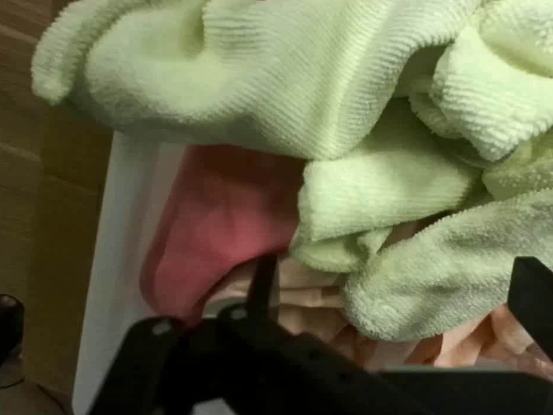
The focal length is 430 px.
The point at column 299, row 129 is how far from the pinkish-red cloth at column 224, row 215 (cm)? -> About 8.6cm
From the camera, how far is the point at column 214, row 240 (cm)? -> About 22.9cm
From where the camera stands, is the point at column 59, row 231 or the point at column 66, row 373 closer? -> The point at column 59, row 231
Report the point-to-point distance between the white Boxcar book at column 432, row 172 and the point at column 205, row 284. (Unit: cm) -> No white Boxcar book in view, so I can't say.
